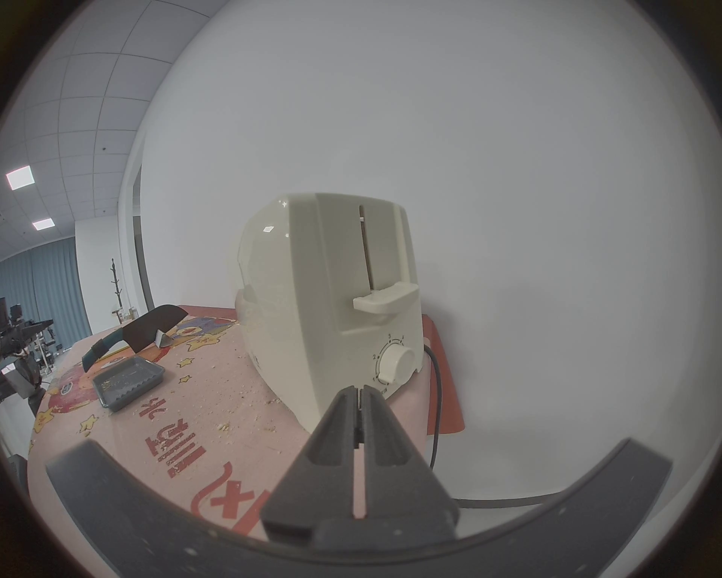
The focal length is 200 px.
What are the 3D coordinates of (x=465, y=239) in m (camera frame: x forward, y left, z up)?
(0.284, -0.168, 0.078)

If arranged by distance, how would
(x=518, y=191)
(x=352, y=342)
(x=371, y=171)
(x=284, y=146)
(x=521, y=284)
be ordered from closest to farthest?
(x=352, y=342) → (x=518, y=191) → (x=521, y=284) → (x=371, y=171) → (x=284, y=146)

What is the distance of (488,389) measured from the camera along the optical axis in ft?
1.043

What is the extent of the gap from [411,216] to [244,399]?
0.341 meters

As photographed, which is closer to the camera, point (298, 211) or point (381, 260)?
point (298, 211)

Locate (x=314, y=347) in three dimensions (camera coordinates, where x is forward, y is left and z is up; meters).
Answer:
(0.104, 0.025, -0.032)

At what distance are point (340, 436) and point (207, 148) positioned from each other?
0.878m

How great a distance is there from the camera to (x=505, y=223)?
0.251 metres

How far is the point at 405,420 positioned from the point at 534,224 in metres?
0.324

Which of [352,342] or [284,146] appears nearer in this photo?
[352,342]

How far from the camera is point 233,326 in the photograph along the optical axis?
39.2 centimetres

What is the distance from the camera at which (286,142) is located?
364 millimetres

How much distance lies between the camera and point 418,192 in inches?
11.54

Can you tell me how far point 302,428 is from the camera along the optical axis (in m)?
0.130

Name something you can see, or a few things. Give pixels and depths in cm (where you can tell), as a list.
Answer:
- lever (386, 296): 12.2 cm
- toaster (323, 300): 10.7 cm
- cord (439, 407)
- dial (393, 364): 12.7 cm

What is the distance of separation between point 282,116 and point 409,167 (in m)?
0.345

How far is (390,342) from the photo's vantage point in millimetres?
141

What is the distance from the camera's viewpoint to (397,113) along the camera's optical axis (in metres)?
0.269
